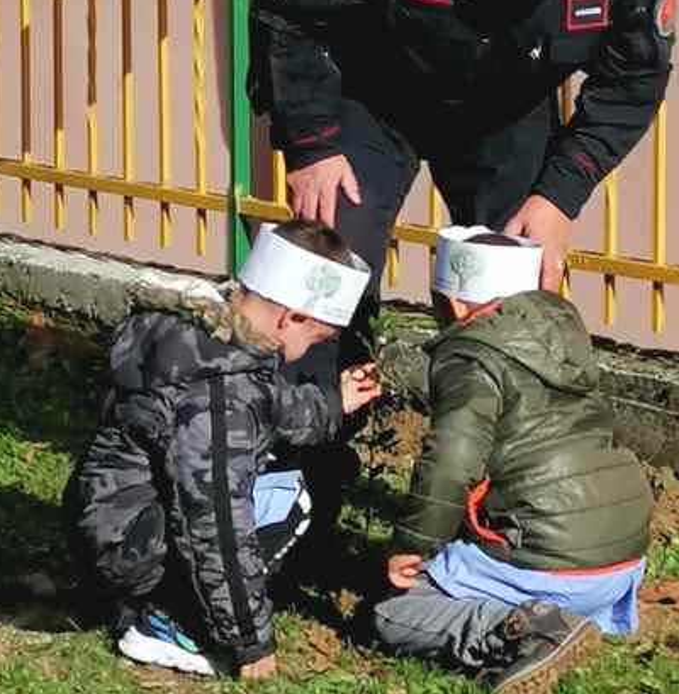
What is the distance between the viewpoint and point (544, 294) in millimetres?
5852

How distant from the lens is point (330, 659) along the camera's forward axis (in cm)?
603

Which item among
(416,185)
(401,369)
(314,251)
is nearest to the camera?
(314,251)

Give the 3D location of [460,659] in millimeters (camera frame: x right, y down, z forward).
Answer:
(239, 615, 5820)

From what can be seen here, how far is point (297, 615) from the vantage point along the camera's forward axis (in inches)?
247

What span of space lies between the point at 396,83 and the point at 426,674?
1.27 meters

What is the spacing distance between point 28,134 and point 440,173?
2982mm

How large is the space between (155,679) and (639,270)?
205 centimetres

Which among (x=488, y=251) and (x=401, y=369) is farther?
(x=401, y=369)

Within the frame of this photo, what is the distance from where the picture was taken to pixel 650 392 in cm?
726

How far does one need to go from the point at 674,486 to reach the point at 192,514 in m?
1.79

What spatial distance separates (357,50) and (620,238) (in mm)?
3090

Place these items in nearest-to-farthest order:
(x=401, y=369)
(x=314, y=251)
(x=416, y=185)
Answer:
(x=314, y=251), (x=401, y=369), (x=416, y=185)

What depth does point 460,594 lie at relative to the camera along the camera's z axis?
5.86 m

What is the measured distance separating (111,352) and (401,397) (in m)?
2.04

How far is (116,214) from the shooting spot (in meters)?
10.5

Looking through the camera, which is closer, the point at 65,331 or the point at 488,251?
the point at 488,251

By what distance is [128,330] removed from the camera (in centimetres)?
587

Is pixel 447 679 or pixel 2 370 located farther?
pixel 2 370

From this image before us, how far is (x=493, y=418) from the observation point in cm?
574

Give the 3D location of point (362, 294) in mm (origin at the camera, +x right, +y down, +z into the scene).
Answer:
(46, -106, 5972)

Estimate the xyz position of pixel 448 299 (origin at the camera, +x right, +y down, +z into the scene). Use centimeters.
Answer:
(22, -9, 584)

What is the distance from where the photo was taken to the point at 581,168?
6.15m
